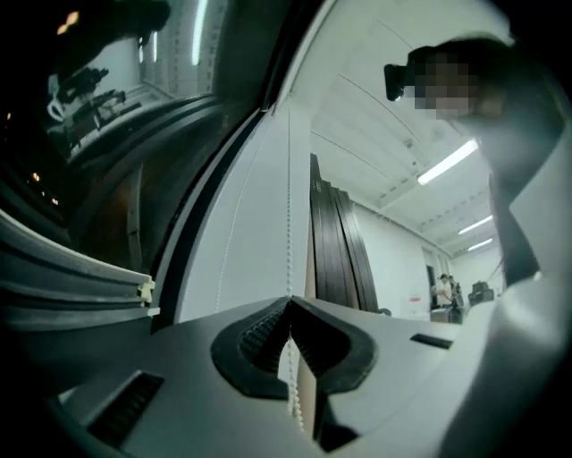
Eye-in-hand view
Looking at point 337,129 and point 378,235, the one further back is point 378,235.
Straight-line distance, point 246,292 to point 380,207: 2.85 m.
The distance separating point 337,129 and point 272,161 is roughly 1.52 m.
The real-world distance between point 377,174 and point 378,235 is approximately 1.11 m.
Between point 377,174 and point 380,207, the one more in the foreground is point 377,174.
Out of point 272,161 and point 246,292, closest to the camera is point 246,292.
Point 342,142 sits 1.50 m from the camera.
